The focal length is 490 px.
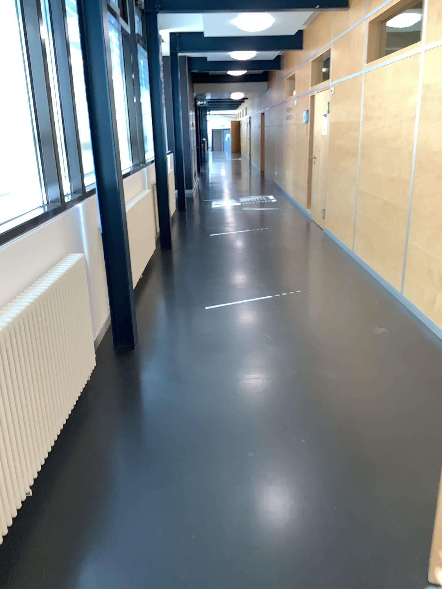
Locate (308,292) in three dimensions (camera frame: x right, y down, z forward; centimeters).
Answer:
(84, 4, 469)

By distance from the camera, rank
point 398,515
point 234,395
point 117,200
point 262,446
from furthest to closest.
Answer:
1. point 117,200
2. point 234,395
3. point 262,446
4. point 398,515

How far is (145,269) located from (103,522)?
3168mm

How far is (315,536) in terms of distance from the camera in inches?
75.9

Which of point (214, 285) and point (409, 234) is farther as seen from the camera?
point (214, 285)

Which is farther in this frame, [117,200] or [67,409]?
[117,200]

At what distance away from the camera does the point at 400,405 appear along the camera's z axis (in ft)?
9.22

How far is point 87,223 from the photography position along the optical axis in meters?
3.44

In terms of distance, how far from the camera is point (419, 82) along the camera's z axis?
12.9ft

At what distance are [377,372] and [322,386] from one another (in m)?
0.43

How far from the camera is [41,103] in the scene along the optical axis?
9.30 ft

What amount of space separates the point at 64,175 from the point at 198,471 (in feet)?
6.21

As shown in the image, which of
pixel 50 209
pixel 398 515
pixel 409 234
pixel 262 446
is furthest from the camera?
pixel 409 234

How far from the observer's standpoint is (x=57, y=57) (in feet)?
9.23

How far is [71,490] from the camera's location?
219 cm

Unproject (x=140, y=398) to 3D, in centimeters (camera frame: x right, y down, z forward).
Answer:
(-48, 66, 294)

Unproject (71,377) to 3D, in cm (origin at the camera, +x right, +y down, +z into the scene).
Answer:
(-80, 48, 264)

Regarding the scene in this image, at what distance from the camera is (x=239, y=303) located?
176 inches

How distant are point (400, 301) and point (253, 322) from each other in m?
1.41

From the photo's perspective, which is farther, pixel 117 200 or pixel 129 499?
pixel 117 200

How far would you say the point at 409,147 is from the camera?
4.12 metres

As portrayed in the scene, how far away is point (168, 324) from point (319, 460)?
6.51 ft

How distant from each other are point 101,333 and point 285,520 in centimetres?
198
